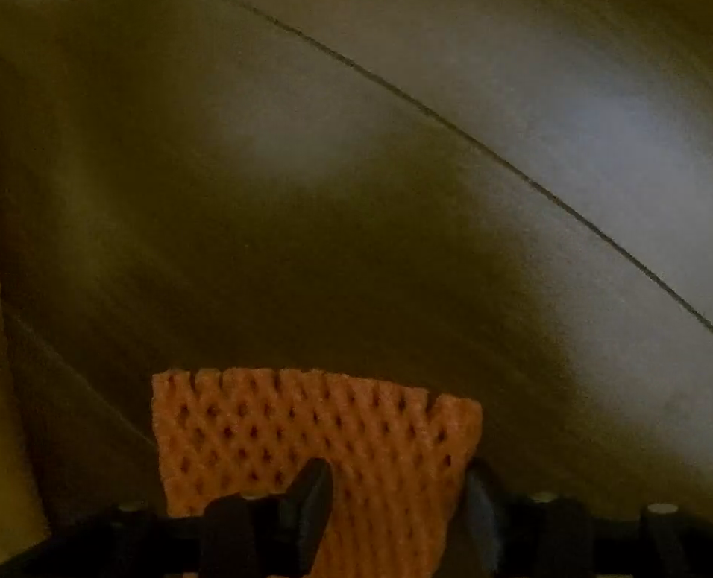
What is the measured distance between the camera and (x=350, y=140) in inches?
6.93

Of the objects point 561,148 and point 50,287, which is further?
point 50,287

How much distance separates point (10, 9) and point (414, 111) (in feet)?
0.652

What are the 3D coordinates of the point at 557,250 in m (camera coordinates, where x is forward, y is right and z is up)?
(0.167, 0.063, 0.013)

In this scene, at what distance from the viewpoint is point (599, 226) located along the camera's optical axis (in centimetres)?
16.4

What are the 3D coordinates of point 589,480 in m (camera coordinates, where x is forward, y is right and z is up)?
(0.171, 0.080, -0.066)

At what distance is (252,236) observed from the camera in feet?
0.605

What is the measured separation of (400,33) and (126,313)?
0.139m

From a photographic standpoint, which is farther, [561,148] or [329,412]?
[561,148]

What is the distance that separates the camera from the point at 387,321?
179mm

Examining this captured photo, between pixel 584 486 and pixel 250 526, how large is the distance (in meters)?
0.134

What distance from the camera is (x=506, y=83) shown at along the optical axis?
0.166 metres

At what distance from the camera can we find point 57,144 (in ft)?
0.645

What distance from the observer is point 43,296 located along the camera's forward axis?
0.203m

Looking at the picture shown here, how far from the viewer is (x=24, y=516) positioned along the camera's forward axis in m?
0.189

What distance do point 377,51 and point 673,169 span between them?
10.5 centimetres

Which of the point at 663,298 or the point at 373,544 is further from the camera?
the point at 663,298
